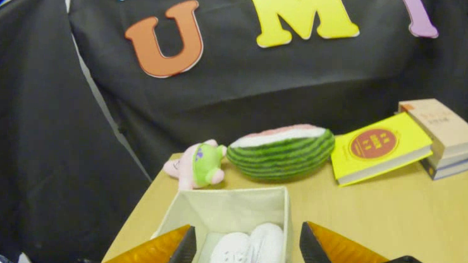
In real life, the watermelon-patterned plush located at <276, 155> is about 28.3 cm long.
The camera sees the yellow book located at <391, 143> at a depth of 43.4 cm.
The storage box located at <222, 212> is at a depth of 35.0 cm.
